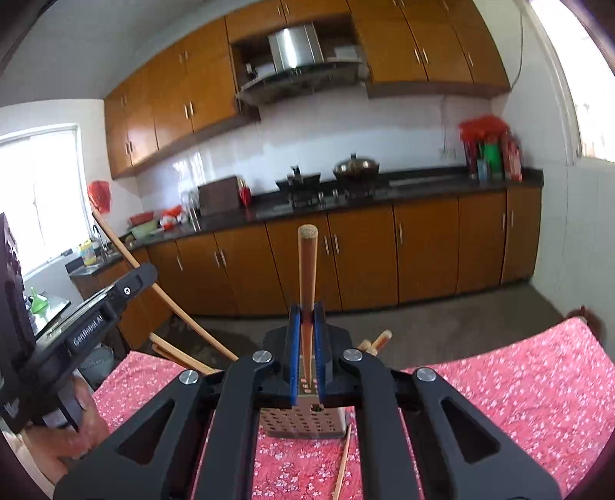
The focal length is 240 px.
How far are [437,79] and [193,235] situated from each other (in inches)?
79.12

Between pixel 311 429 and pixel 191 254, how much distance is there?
1.606 metres

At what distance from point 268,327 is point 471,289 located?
4.850ft

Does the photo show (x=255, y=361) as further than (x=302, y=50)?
No

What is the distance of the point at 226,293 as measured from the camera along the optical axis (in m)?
1.681

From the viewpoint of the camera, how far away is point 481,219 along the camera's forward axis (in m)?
1.166

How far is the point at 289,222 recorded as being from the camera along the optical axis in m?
1.398

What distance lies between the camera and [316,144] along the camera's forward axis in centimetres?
174.3

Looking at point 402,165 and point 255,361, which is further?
point 402,165

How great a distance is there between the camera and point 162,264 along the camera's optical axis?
5.636 feet

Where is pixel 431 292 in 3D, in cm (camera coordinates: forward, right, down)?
(140.8, 82.6, 27.9)

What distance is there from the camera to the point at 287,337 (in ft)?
0.299

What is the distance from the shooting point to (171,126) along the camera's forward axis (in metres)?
1.492

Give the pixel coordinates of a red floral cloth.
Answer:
(519, 384)

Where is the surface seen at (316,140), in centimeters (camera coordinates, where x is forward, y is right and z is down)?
(173.4, 7.5, -85.9)

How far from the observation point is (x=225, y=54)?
1.223 meters

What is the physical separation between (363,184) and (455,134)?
0.977m

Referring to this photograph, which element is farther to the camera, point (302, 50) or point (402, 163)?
point (402, 163)
